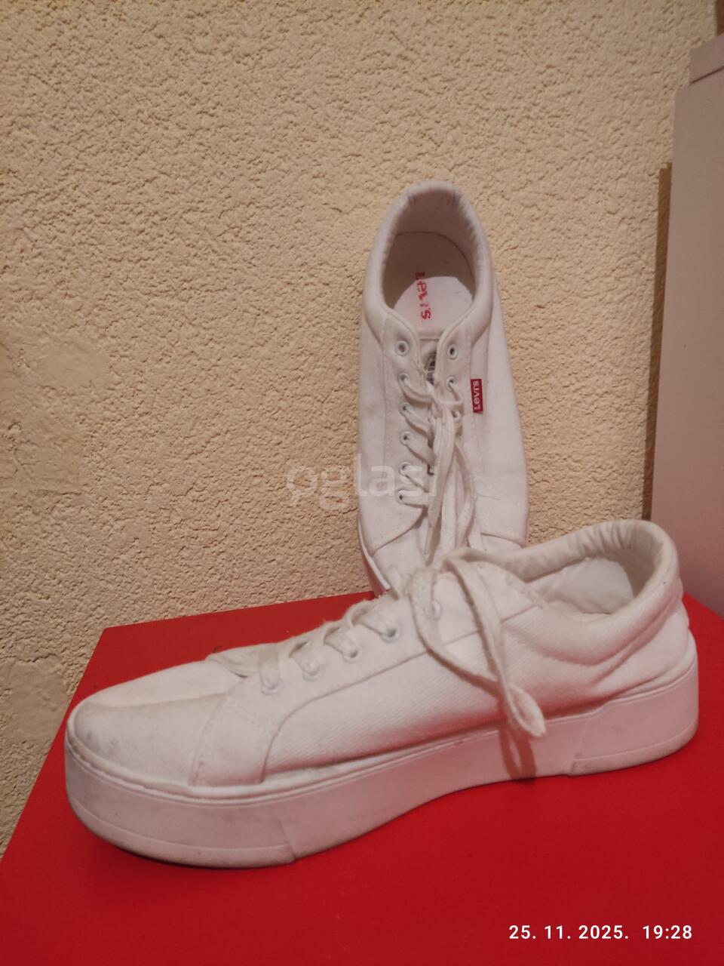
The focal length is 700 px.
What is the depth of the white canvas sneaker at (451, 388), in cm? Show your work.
Opposite edges: (428, 182), (428, 565)
Actual span across the line of sight ≈ 24.2 cm
Span in the image = 565 − 182 = 383 px
Depth = focal length × actual span ÷ span in the image = 700 × 24.2 ÷ 383 = 44.2 cm
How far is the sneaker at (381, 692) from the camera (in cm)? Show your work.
Opposite edges: (67, 793), (690, 624)
Actual span across the line of sight ≈ 28.8 cm
Span in the image = √((690 − 67)² + (793 − 624)²) = 646 px
Depth = focal length × actual span ÷ span in the image = 700 × 28.8 ÷ 646 = 31.2 cm
